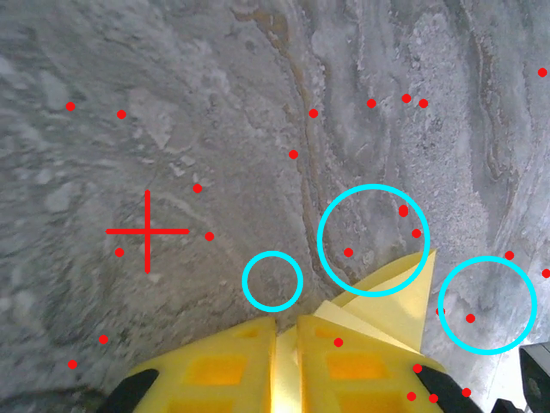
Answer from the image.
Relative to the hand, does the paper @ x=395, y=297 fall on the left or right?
right
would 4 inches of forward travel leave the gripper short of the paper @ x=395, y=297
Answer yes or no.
no
